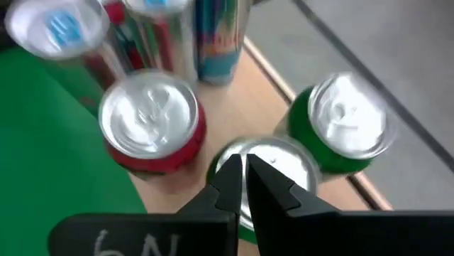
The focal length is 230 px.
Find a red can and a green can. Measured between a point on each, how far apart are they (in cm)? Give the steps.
Red can: at (152, 114), depth ≈ 13.1 cm
Green can: at (339, 119), depth ≈ 13.7 cm
Offset in the image plane ≈ 11.0 cm
Depth offset = 13.7 − 13.1 = 0.6 cm
Distance = √(offset in the image plane² + depth offset²) = √(11.0² + 0.6²) = 11.0 cm
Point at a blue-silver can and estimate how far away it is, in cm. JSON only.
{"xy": [223, 14], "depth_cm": 18.0}
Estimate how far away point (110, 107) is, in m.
0.128
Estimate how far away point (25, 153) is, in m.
0.274
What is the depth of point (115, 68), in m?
0.163
